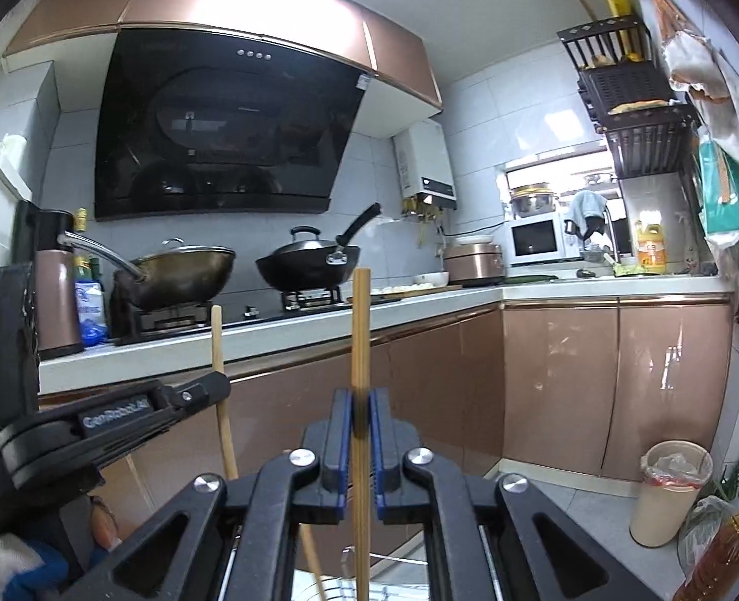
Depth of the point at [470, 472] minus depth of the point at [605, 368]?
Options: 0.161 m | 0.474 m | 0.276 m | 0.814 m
0.161 m
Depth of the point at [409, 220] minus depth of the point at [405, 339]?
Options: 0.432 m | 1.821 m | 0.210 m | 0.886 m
0.886 m
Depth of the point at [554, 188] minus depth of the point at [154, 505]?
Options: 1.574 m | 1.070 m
1.070 m
